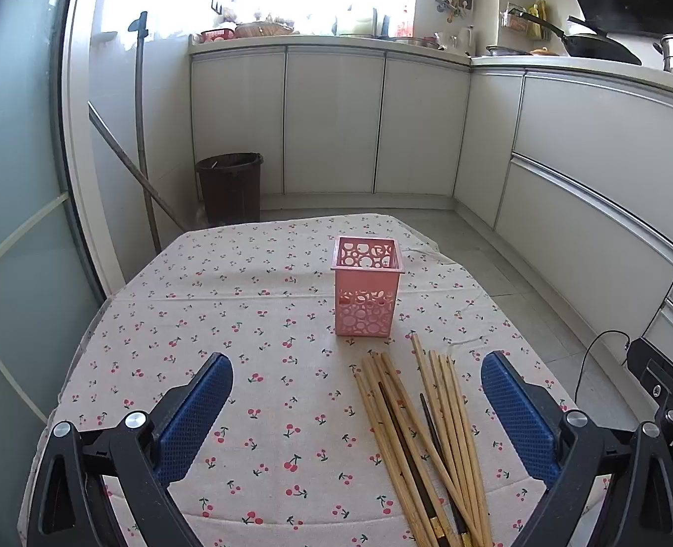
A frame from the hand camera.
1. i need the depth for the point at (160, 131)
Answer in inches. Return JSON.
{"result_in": 32.4}
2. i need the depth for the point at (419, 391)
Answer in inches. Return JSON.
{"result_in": 12.0}
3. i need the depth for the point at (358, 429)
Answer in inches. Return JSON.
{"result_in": 10.5}
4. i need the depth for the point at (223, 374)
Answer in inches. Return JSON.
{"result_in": 4.0}
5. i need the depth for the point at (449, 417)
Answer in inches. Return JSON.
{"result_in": 10.6}
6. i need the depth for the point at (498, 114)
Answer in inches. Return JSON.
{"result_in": 36.9}
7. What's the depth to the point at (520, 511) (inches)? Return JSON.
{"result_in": 6.8}
